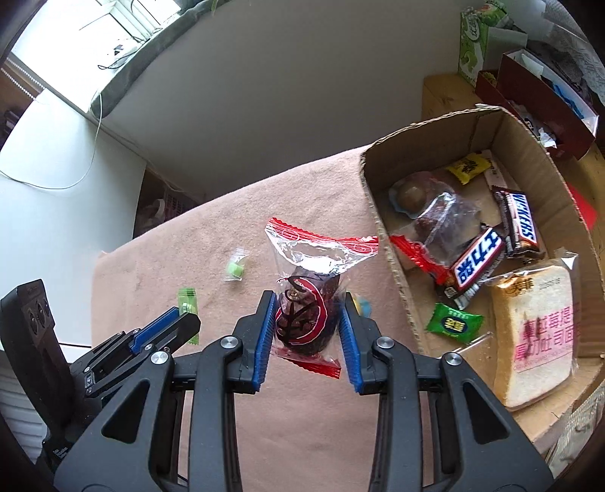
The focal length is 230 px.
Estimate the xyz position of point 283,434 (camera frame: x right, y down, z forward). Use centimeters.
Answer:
(-2.0, 19.4, 17.0)

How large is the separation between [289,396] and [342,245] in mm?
165

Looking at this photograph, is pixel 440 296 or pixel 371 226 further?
pixel 371 226

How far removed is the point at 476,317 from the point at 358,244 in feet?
0.40

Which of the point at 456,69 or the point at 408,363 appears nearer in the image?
the point at 408,363

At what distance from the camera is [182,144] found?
2.141 ft

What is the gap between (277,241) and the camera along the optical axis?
0.11 metres

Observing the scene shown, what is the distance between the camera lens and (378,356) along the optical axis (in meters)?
0.07

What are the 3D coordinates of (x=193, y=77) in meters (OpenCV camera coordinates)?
(-0.284, -0.418, 0.444)

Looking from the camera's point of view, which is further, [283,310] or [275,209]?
[275,209]

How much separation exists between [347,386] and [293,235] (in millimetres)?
148

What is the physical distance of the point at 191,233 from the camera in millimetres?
284

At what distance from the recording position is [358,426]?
6.05 inches

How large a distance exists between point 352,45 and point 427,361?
667 millimetres

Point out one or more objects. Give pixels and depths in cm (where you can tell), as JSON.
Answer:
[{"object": "bagged bread slice", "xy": [536, 333]}, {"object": "dark snack", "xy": [308, 298], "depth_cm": 9.7}, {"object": "cardboard box", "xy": [382, 211]}, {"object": "yellow packet", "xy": [469, 166], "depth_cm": 17.2}, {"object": "red box", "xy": [545, 98]}, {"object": "green packet", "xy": [187, 297], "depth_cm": 17.6}]

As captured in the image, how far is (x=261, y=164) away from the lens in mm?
837

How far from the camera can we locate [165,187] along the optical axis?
0.77m

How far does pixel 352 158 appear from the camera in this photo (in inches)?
9.31
